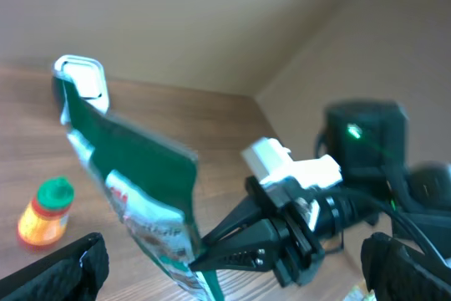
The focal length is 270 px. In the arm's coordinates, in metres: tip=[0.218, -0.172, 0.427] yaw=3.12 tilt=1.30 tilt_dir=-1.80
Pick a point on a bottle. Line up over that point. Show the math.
Bottle: pixel (42, 224)
Going straight down, the gripper lands: below the image
Gap right in the image ≈ -0.074 m
Gap up in the image ≈ 0.134 m
Image right, in the arm's axes = (cos(yaw), sin(yaw)) = (cos(3.12), sin(3.12)) = (-1.000, 0.022)
Image up, in the arm's axes = (-sin(yaw), cos(yaw)) = (-0.022, -1.000)
Move = gap right × image right + gap up × image up = -0.074 × (-1.000, 0.022) + 0.134 × (-0.022, -1.000) = (0.071, -0.136) m
New position = tip + move = (0.218, -0.172) + (0.071, -0.136) = (0.289, -0.308) m
Length of the move = √(0.071² + (-0.136)²) = 0.153 m
Lined up before the move (within 0.02 m)? 0.153 ≥ 0.02, so no
